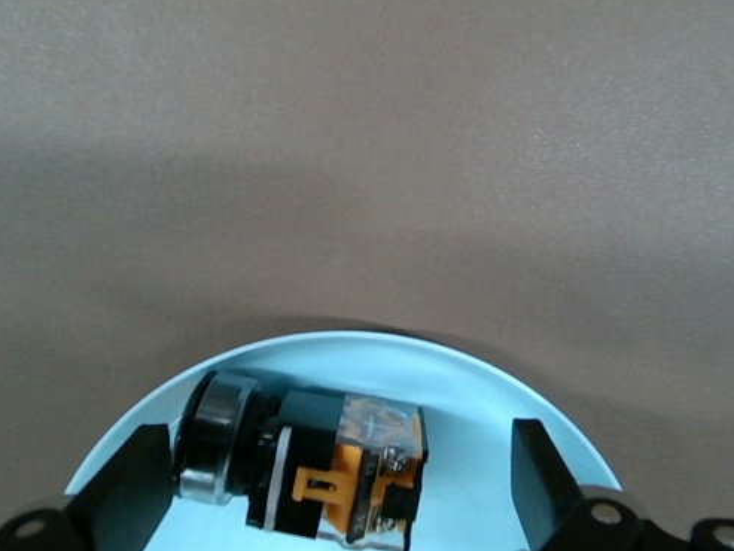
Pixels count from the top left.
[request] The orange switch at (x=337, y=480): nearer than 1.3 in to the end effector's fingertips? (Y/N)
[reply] Y
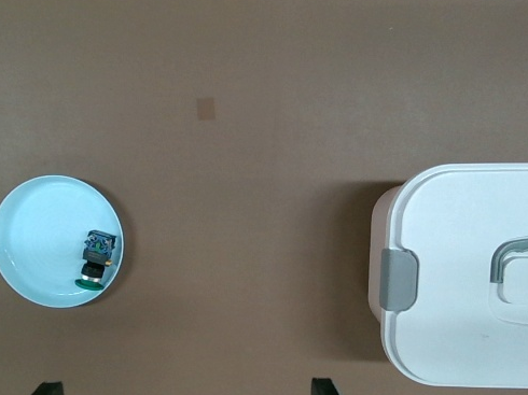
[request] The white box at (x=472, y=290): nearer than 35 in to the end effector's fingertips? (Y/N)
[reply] Y
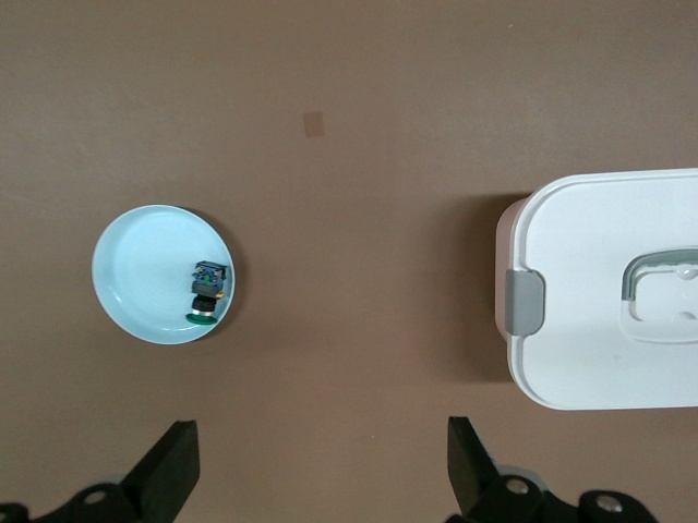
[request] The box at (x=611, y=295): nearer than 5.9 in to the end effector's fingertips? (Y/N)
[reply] N
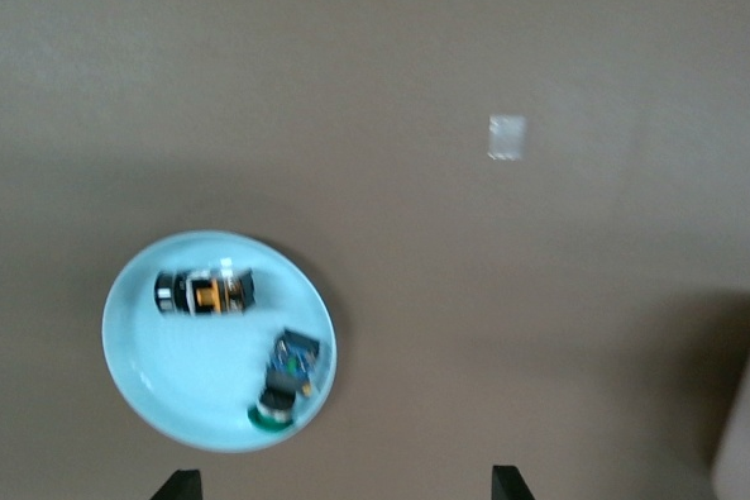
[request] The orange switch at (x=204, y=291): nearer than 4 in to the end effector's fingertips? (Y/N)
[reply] N
